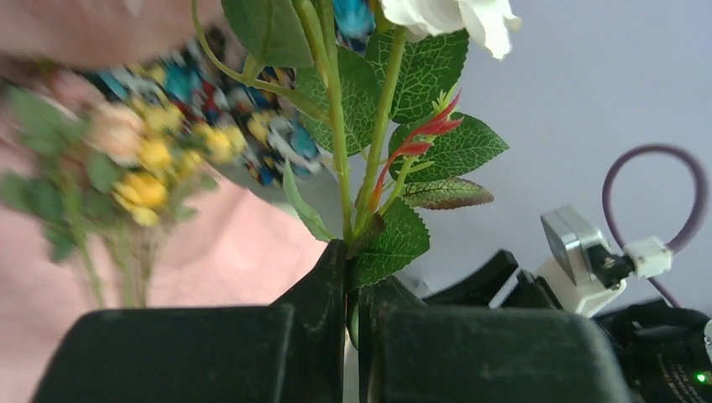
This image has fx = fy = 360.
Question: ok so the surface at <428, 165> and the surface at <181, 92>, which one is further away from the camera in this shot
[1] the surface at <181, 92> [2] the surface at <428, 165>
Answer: 1

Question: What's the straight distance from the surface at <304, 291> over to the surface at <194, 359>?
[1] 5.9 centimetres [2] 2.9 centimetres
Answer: 1

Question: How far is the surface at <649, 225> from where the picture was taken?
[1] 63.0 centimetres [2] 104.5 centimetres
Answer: 1

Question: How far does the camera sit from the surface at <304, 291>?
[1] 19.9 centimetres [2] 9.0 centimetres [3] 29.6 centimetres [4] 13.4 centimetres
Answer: 2

